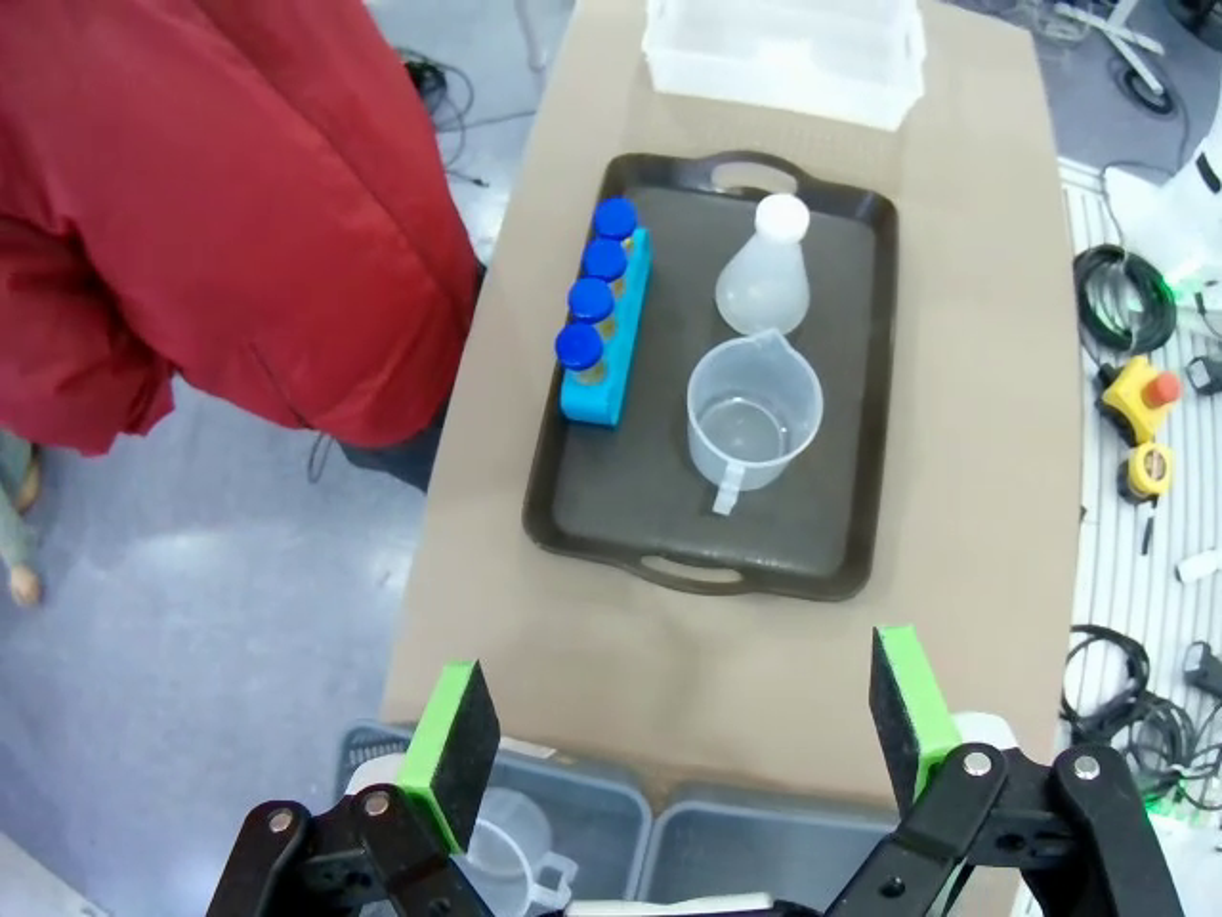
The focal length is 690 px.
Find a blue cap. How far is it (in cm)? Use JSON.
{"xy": [579, 344], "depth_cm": 49.9}
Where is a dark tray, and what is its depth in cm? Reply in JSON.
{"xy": [617, 495], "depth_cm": 58.4}
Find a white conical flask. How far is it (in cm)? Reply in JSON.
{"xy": [760, 291], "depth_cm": 54.4}
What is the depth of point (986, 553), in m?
0.551
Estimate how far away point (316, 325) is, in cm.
52.9
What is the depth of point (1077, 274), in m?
0.714
